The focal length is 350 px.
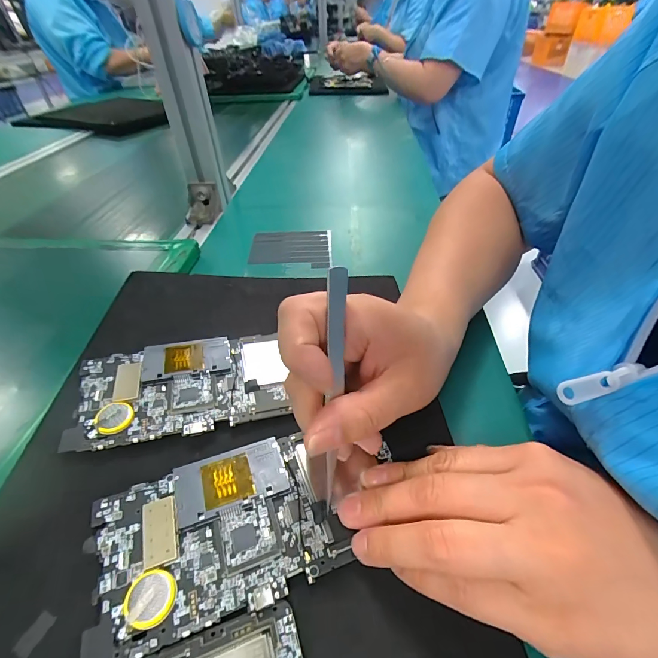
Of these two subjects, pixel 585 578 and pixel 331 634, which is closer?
pixel 585 578

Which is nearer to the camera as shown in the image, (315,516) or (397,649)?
(397,649)

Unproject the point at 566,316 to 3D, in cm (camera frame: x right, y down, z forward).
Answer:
(16.4, -0.9, 24.2)

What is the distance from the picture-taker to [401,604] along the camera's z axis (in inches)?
6.23

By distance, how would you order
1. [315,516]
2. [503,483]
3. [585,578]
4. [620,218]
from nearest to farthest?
[585,578]
[503,483]
[315,516]
[620,218]

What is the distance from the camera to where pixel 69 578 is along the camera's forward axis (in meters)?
0.163

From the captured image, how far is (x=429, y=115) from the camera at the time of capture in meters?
0.996

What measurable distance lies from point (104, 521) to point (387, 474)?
0.144m

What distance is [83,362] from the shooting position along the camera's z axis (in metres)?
0.238

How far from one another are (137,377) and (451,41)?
102.6 centimetres

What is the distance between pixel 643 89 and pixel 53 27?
5.991 feet

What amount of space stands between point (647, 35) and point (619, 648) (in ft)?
0.968

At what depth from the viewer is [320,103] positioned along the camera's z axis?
3.436 ft

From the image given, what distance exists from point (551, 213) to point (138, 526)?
1.134 feet

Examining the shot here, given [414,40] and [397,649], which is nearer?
[397,649]

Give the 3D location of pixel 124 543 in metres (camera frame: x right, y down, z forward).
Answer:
(-0.098, 0.102, 0.168)

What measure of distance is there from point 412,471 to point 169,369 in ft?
0.548

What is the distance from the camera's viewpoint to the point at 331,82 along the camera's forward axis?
1125 mm

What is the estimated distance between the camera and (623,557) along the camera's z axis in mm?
128

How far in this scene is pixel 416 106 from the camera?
1026 mm

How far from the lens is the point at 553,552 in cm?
12.6

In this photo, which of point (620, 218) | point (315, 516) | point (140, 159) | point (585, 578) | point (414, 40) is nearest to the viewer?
point (585, 578)

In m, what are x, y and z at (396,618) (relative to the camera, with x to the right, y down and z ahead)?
(0.030, 0.128, 0.155)
